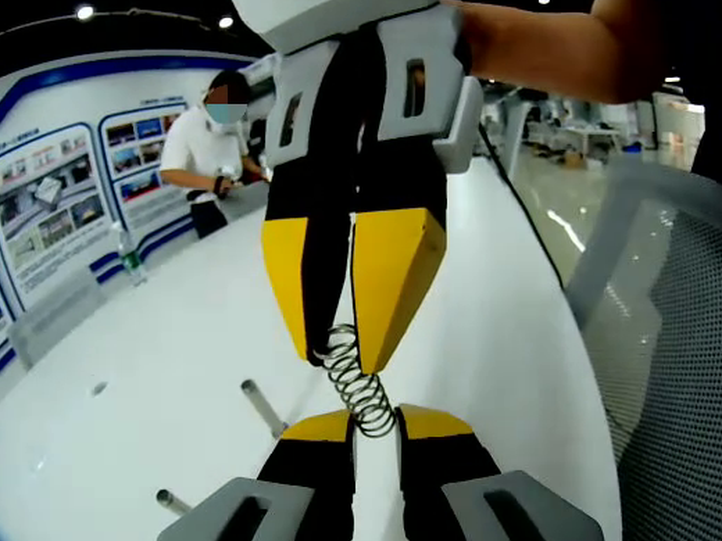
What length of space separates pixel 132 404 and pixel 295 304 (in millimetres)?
349

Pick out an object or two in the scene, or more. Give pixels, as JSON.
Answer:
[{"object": "grey mesh chair", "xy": [696, 348]}, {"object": "spring", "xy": [358, 383]}]

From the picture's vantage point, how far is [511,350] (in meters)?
0.225

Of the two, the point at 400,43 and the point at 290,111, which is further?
the point at 290,111

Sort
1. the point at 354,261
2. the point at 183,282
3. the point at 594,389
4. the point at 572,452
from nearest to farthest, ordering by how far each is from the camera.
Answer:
the point at 354,261
the point at 572,452
the point at 594,389
the point at 183,282

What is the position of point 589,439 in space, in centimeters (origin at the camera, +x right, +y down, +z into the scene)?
(14.9, 11.1, 12.5)

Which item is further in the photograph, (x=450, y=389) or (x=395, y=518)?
(x=450, y=389)

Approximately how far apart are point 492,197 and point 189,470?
758 millimetres

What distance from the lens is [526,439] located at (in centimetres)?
14.8

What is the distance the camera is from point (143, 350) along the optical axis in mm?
376

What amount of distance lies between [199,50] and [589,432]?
348.9cm

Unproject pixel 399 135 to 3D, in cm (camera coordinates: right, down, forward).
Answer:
(1.1, -3.8, 7.7)

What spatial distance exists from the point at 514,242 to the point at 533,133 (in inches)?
224.64

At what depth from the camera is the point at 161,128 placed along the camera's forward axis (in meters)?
1.842

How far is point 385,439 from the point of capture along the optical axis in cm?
18.3

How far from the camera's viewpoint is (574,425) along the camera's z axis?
14.0cm

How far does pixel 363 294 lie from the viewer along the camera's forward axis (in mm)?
79

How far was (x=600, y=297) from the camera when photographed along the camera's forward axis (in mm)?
230
